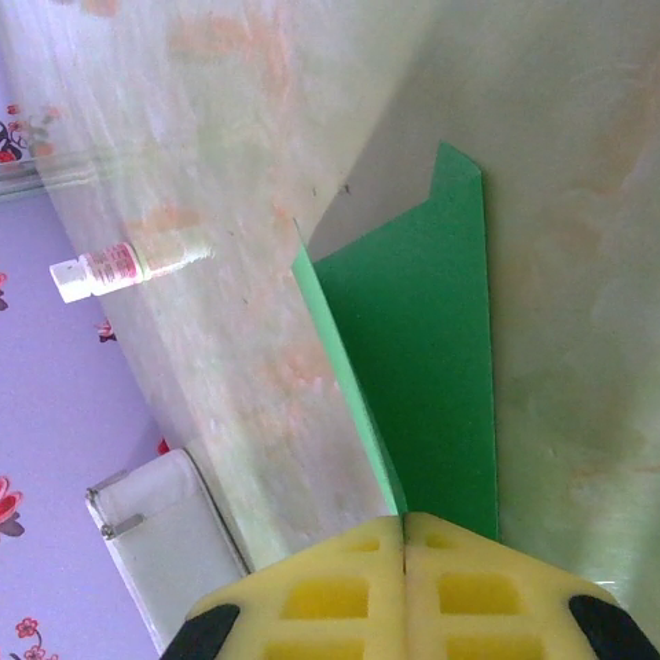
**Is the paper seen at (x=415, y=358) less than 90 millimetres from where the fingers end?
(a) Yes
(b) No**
a

